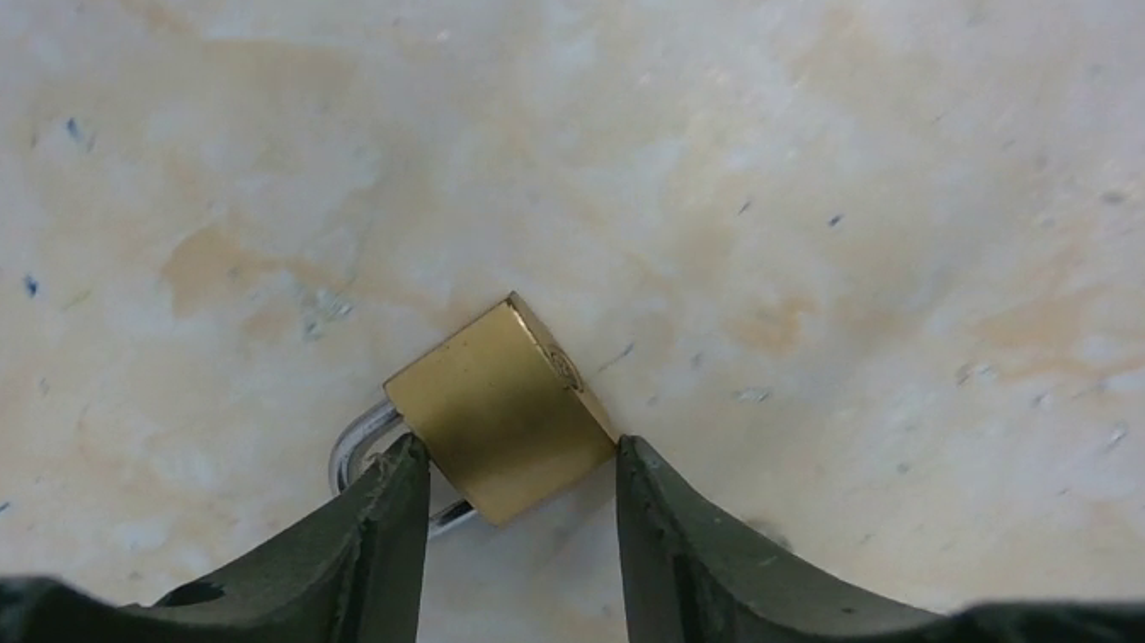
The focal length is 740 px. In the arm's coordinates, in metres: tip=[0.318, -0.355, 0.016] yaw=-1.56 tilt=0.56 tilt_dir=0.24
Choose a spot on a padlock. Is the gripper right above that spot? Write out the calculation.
Padlock: at (494, 400)
Spot straight below the gripper: (524, 457)
Error right in the picture: about -0.006 m
Error up in the picture: about 0.013 m
Picture right, in the arm's axes = (cos(yaw), sin(yaw)) = (cos(-1.56), sin(-1.56)) = (0.011, -1.000)
Picture up, in the arm's axes = (-sin(yaw), cos(yaw)) = (1.000, 0.011)
Move = error right * picture right + error up * picture up = -0.006 * (0.011, -1.000) + 0.013 * (1.000, 0.011) = (0.013, 0.006) m
Target = tip + move = (0.318, -0.355) + (0.013, 0.006) = (0.331, -0.349) m
Length of the move = sqrt(0.013^2 + 0.006^2) = 0.014 m
Lined up (within 0.02 m)? 0.014 < 0.02, so yes
